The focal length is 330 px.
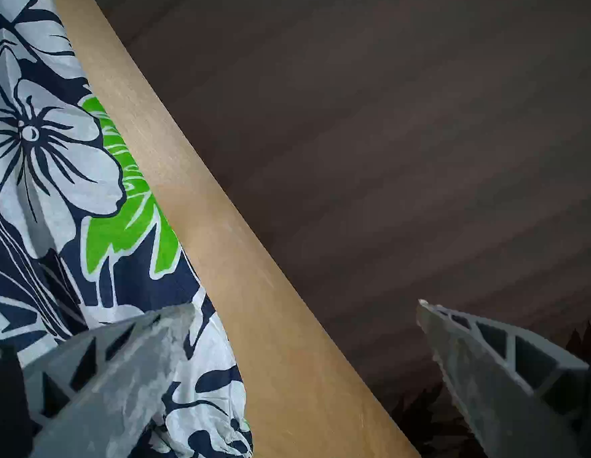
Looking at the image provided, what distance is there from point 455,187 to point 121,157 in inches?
34.80

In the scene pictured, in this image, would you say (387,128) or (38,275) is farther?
(387,128)

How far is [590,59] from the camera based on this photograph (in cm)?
69.8

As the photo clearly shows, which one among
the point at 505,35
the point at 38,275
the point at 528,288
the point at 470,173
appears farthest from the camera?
the point at 528,288

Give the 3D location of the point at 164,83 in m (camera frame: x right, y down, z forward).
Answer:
(-0.350, -0.382, 0.835)

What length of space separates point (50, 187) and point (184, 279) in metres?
0.102

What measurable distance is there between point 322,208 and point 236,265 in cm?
61.9

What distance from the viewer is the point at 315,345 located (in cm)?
46.1

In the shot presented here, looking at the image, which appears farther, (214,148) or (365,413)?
(214,148)

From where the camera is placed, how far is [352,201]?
943 mm

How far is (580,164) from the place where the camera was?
82.4cm

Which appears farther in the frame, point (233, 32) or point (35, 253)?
point (233, 32)

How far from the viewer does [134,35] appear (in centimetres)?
77.8

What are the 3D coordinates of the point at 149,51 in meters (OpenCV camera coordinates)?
(-0.384, -0.457, 0.798)

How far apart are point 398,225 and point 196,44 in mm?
742

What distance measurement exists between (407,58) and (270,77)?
348 mm

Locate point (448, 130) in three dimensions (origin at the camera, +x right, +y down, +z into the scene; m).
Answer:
(0.408, -0.262, 0.828)

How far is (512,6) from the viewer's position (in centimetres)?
67.4

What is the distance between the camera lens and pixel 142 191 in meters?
0.232

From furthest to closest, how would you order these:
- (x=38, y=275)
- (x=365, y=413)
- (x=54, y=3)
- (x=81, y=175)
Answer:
(x=365, y=413) → (x=54, y=3) → (x=81, y=175) → (x=38, y=275)

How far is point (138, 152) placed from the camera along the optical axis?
298 millimetres

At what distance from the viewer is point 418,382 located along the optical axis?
1.283 m

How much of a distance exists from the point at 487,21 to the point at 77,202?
3.061ft
